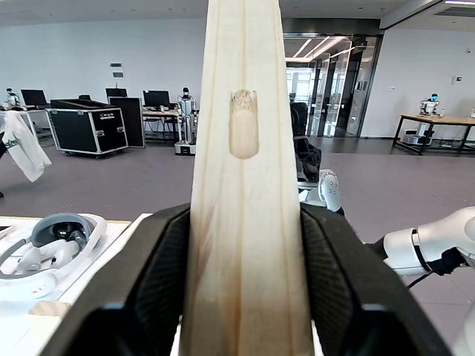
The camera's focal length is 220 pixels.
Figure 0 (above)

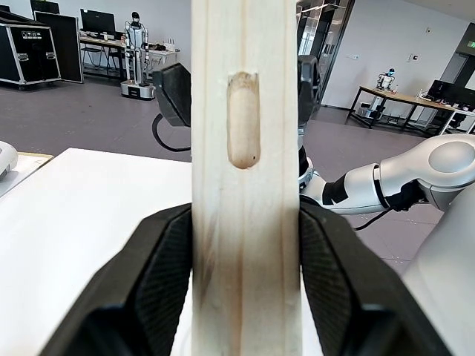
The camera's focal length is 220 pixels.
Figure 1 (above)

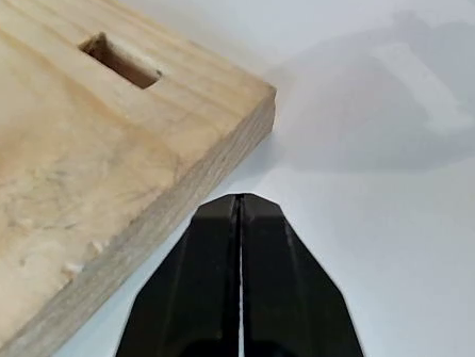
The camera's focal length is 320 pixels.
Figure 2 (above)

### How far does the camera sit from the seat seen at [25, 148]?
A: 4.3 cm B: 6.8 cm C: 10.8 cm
C

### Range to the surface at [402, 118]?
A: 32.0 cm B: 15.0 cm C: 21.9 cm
B

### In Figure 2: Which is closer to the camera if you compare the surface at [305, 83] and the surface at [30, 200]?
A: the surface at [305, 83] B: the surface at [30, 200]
B

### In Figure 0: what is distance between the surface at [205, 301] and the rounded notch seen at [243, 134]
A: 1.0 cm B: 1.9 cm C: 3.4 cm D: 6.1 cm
D

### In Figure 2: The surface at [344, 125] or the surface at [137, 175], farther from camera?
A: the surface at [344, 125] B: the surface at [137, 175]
A

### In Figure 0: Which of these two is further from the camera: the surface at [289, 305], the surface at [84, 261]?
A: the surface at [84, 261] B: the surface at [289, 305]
A

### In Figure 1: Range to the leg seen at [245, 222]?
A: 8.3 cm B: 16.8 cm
A

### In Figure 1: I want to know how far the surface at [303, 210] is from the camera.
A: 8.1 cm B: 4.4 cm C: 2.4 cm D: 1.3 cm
A

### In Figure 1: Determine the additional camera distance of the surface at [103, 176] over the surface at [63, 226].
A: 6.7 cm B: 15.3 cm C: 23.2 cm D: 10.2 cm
B

